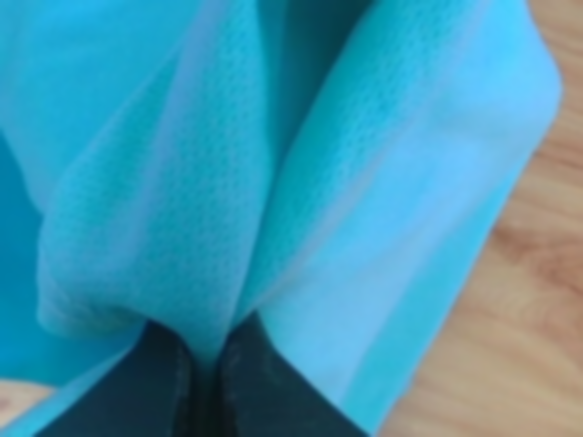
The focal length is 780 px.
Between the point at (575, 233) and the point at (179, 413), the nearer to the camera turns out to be the point at (179, 413).
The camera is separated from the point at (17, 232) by 0.294 m.
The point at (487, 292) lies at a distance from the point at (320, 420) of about 0.278 m.
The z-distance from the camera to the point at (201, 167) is 0.106 m.
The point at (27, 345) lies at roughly 0.291 m from the camera.
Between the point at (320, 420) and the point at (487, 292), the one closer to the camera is the point at (320, 420).
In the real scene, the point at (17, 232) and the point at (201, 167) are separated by 0.211 m, point to point.
